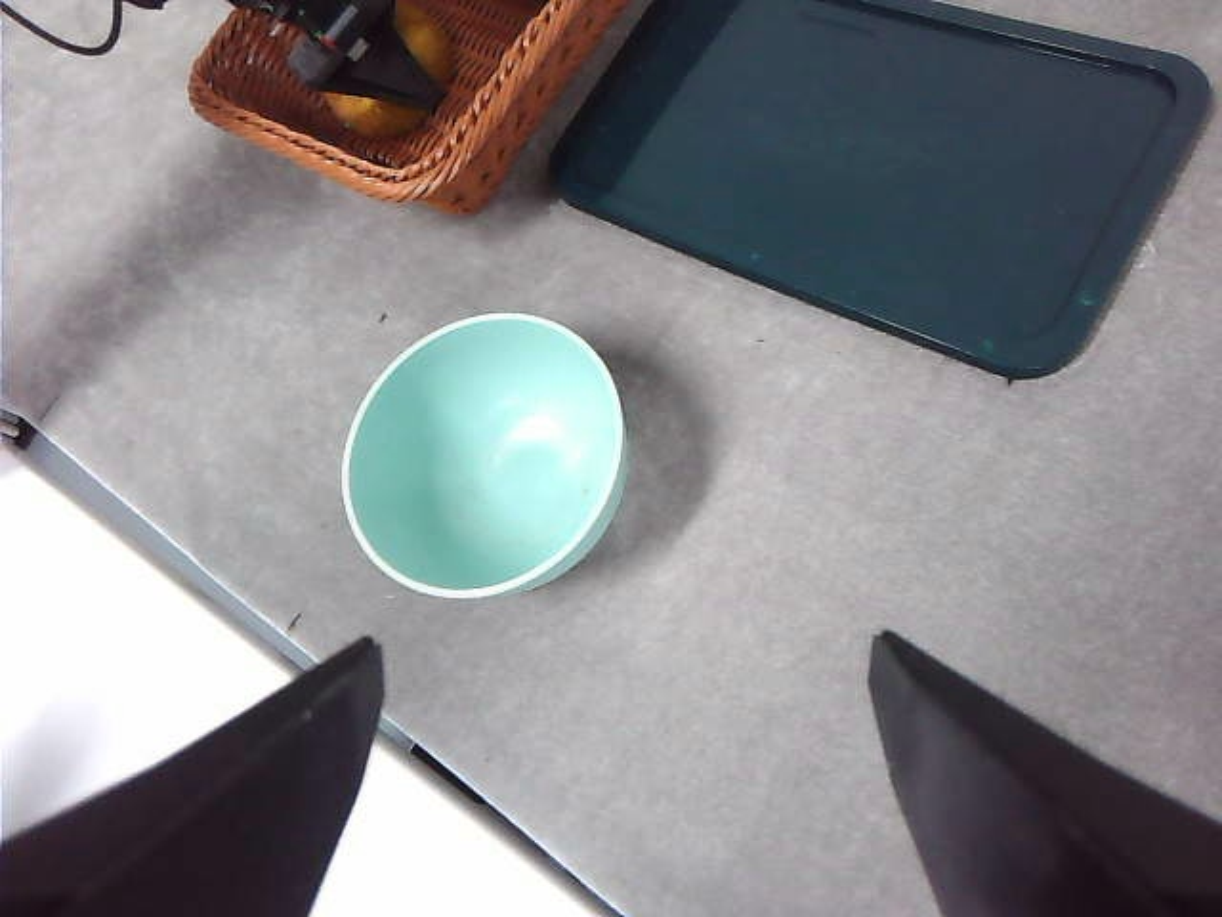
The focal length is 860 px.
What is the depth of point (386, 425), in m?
0.36
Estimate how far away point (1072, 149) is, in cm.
37.0
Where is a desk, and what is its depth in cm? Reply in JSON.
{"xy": [802, 572], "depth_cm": 34.3}
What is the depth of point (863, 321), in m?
0.37
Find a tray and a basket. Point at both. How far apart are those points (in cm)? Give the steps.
Tray: at (896, 165), depth ≈ 39.1 cm
Basket: at (501, 134), depth ≈ 41.9 cm
Gap in the image plane ≈ 18.5 cm
Depth gap = 41.9 - 39.1 = 2.8 cm
Straight-line distance = √(gap in the image plane² + depth gap²) = √(18.5² + 2.8²) = 18.7 cm
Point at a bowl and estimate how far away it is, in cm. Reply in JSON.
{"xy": [487, 453], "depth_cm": 39.3}
